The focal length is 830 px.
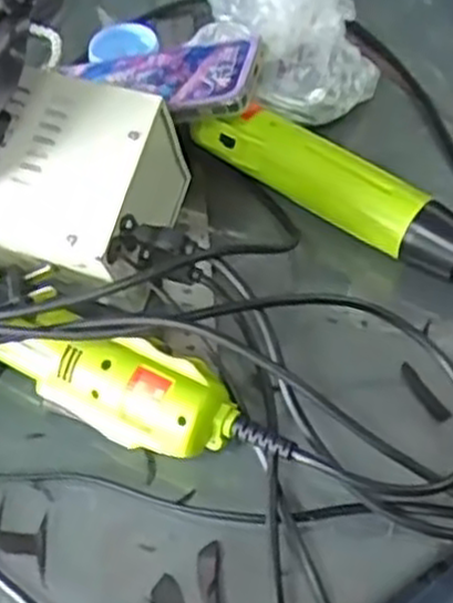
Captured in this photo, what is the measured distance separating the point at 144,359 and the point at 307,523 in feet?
0.37

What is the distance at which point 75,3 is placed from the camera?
84.6cm

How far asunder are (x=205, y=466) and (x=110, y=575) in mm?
79

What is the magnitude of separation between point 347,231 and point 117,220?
0.15 metres

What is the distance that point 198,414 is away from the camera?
39.5cm

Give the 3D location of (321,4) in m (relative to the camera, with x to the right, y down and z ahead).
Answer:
(0.061, -0.189, 0.536)

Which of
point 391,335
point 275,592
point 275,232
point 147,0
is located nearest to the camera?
point 275,592

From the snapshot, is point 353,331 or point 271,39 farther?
point 271,39

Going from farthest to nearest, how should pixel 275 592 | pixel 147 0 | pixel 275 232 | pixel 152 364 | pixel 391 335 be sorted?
1. pixel 147 0
2. pixel 275 232
3. pixel 391 335
4. pixel 152 364
5. pixel 275 592

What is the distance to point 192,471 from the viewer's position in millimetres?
438

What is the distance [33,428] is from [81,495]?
50 mm

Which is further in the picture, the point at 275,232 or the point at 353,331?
the point at 275,232

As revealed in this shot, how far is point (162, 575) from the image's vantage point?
0.39 meters

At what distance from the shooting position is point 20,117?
17.08 inches

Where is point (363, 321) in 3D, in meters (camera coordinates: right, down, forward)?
(0.076, 0.011, 0.458)

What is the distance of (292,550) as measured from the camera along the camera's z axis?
0.38 m

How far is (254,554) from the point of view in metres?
0.39

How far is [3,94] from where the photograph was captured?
391mm

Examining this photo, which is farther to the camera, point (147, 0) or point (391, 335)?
point (147, 0)

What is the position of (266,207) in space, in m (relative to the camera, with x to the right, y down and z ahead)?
(0.025, -0.060, 0.529)

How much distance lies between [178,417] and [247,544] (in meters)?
0.07

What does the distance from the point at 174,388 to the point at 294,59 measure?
0.26 m

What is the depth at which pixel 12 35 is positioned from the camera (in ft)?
1.23
